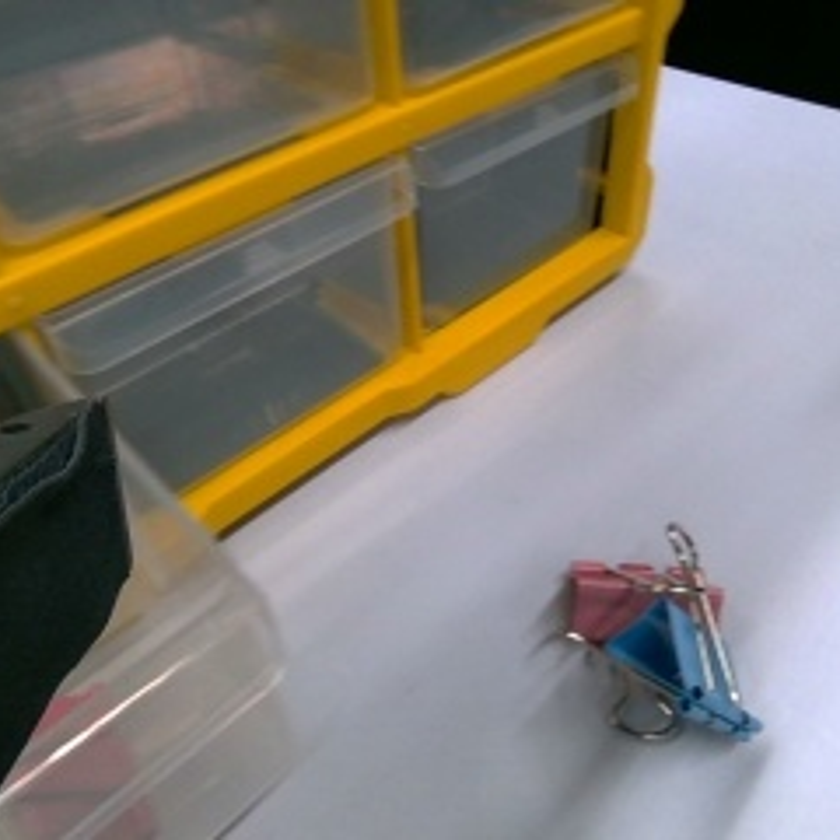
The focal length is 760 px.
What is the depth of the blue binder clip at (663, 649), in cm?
20.9
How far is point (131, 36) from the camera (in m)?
0.17
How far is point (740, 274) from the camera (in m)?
0.36
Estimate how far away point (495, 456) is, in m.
0.29
